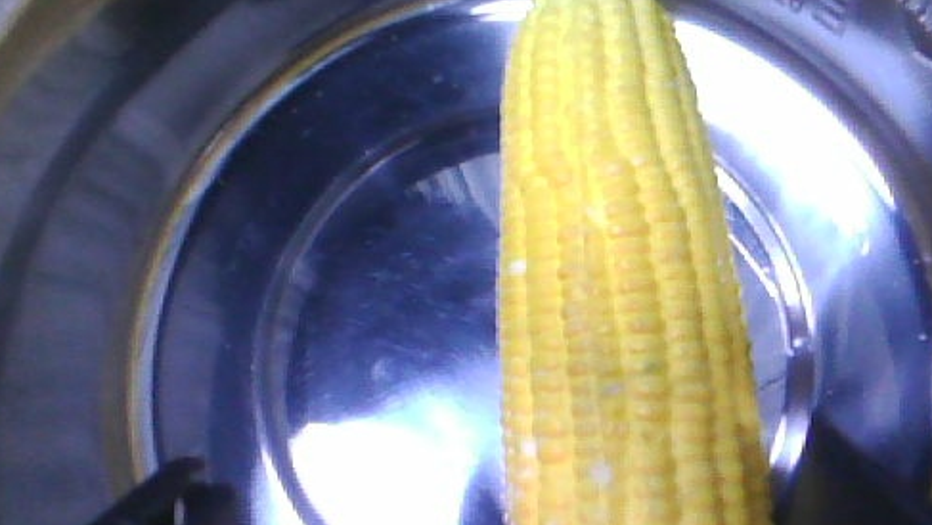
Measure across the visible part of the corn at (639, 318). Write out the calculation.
Actual span: about 3.6 cm
Edge pixels: (500, 326), (741, 313)
Span in pixels = sqrt((741 - 500)^2 + (326 - 313)^2) = 241 px
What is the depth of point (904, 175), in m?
0.197
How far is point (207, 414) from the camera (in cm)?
21.2
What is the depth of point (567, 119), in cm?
15.1
